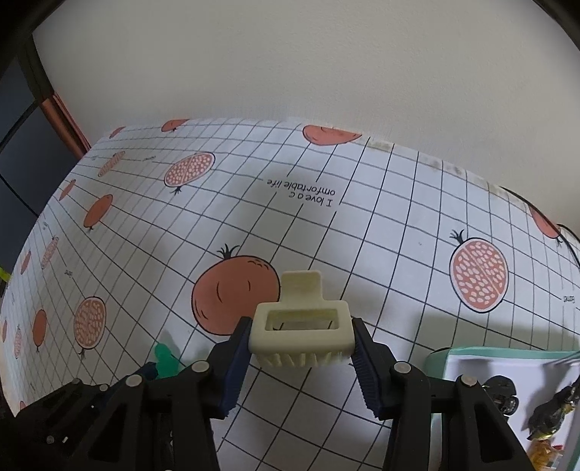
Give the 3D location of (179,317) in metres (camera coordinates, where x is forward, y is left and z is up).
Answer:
(0.159, 0.087, -0.062)

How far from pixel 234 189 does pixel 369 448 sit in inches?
9.53

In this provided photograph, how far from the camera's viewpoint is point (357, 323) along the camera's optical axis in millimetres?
106

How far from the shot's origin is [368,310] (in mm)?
143

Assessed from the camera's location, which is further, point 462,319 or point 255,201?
point 255,201

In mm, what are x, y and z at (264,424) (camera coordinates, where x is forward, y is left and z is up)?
(110, 18, -117)

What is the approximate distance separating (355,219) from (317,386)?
0.420ft

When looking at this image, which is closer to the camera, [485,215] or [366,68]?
[485,215]

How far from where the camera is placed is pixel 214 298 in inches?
6.47

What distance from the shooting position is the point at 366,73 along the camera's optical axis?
0.666 ft

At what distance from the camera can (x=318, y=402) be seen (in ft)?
0.377

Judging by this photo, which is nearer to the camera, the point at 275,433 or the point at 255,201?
the point at 275,433

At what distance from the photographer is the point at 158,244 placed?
8.03 inches

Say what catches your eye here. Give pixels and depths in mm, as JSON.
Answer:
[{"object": "mint-rimmed tray", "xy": [439, 358], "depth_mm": 97}, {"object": "pomegranate-print grid cloth", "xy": [390, 236], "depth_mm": 170}]

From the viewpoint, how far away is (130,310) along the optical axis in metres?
0.169

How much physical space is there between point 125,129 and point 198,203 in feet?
1.510

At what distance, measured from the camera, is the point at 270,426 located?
0.109m

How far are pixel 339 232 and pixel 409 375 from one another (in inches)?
4.98
